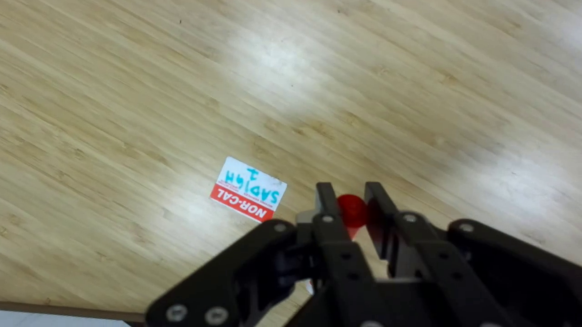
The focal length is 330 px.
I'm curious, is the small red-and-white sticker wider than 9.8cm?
no

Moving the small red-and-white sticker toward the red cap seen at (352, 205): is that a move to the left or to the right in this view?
right

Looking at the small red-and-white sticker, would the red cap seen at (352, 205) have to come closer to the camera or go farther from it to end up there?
farther

